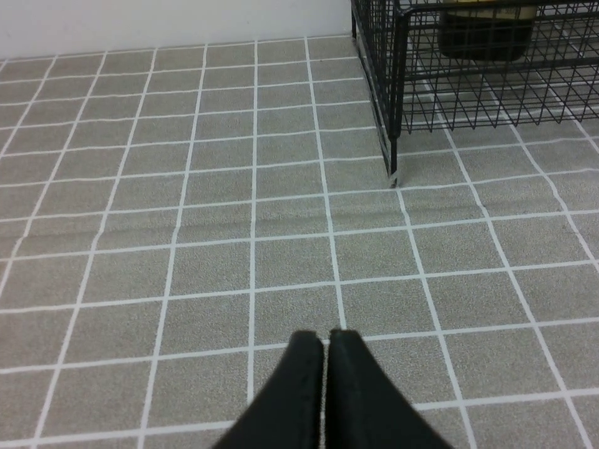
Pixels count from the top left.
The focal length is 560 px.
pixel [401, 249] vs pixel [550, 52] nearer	Pixel [401, 249]
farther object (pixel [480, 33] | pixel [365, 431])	Pixel [480, 33]
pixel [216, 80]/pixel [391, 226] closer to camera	Pixel [391, 226]
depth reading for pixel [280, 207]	364 mm
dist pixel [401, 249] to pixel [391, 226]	21 mm
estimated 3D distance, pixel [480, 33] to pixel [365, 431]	380 mm
